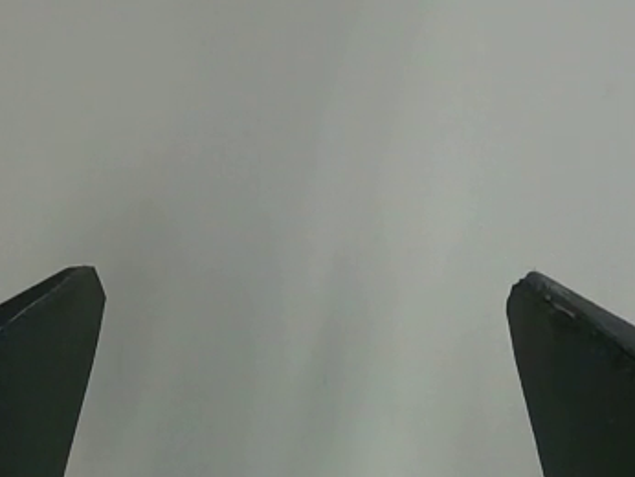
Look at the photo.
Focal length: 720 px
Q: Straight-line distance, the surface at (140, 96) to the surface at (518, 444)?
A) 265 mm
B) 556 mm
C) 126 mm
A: A
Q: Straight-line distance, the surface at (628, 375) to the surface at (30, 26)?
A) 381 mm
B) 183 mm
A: A
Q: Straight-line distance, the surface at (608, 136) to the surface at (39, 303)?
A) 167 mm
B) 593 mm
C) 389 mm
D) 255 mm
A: C
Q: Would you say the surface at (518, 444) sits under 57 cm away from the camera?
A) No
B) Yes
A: B
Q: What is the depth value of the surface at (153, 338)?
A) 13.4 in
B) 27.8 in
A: A
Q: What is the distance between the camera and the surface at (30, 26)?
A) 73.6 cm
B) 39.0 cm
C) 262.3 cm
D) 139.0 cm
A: B
